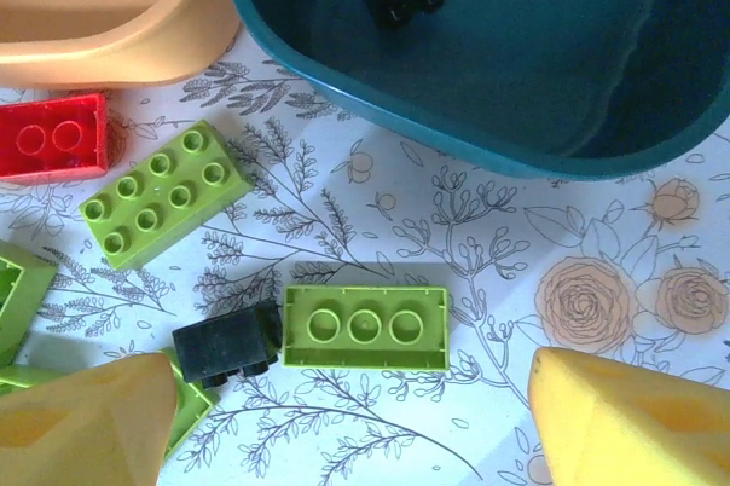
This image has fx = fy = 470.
Question: Could the fingertips reach the upside-down green brick at (365,327) only by traveling more than 20 cm in a straight line?
Answer: No

Question: Going by the photo, to move the upside-down green brick at (365,327) to where the black brick at (225,346) is, would you go right or left?
Answer: Left

Question: Down or up in the picture: which way must the red brick at (50,136) go to end up at the upside-down green brick at (365,327)?
Answer: Down

